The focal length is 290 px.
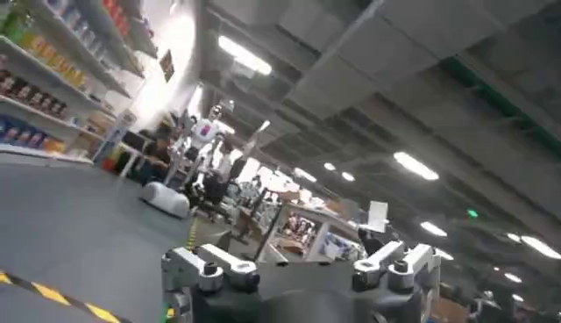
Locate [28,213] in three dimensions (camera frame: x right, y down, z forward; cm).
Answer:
(-137.4, 24.9, 154.4)

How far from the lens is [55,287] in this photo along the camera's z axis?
102.9 centimetres

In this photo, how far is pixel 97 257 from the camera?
4.766 ft

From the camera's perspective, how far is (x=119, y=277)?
4.510 feet

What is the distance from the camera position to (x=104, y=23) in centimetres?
262.9

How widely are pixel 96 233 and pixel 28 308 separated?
1042mm

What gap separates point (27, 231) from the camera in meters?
1.333

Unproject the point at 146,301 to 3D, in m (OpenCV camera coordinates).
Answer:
(-0.611, 0.597, 1.283)

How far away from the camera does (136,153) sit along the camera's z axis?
5.562 m

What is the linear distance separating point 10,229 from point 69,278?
1.373 ft

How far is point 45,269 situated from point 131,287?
1.172 feet

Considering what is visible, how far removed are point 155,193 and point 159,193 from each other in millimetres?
60

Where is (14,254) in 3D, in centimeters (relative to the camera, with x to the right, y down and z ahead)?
(-102.3, 33.2, 109.2)

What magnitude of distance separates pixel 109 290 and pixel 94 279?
91mm

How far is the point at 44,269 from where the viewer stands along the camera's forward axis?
1103 millimetres

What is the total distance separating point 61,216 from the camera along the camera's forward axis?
5.785 feet

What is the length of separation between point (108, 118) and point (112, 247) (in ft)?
10.063

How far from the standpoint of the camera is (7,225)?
50.66 inches
